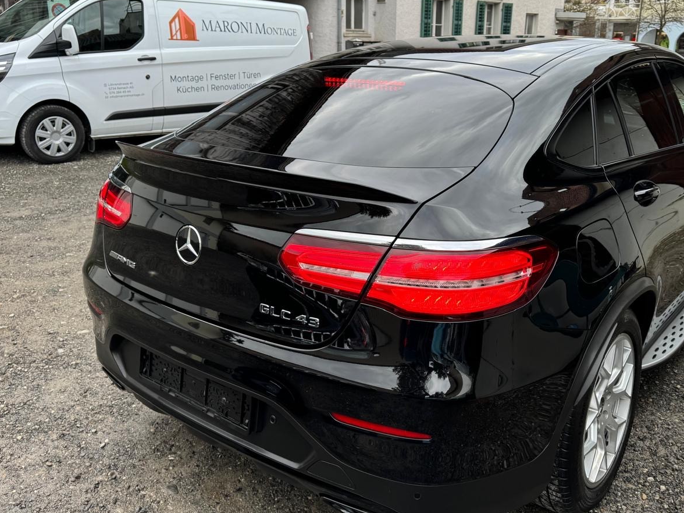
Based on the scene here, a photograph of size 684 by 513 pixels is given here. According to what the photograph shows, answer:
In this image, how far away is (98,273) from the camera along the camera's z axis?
255cm

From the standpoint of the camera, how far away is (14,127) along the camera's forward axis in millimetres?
8115

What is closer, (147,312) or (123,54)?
(147,312)

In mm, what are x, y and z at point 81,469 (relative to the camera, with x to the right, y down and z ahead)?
(-1021, 835, 2753)

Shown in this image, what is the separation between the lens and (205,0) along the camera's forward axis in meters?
9.30

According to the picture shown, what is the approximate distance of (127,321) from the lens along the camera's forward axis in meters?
2.37

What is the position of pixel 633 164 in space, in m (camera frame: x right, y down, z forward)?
(1.12, -0.35, 2.55)

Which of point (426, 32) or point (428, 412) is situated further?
point (426, 32)

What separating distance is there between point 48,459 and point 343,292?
5.61 ft

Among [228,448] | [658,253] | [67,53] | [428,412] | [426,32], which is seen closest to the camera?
[428,412]

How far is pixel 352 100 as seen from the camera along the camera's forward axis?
8.34ft

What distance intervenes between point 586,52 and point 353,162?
1224mm

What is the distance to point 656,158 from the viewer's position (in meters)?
2.74

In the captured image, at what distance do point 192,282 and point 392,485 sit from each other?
2.80ft

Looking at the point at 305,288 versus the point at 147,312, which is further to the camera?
the point at 147,312

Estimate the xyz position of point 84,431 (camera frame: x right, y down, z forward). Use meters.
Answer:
(-1.11, 0.75, 3.00)

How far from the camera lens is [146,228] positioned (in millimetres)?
2286

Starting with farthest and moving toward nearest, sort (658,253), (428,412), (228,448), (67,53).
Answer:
(67,53), (658,253), (228,448), (428,412)

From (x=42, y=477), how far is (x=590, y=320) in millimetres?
2124

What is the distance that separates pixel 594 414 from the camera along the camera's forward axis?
2.28m

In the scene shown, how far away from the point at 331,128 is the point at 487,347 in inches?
40.1

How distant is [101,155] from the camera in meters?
9.08

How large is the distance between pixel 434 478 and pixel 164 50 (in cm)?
825
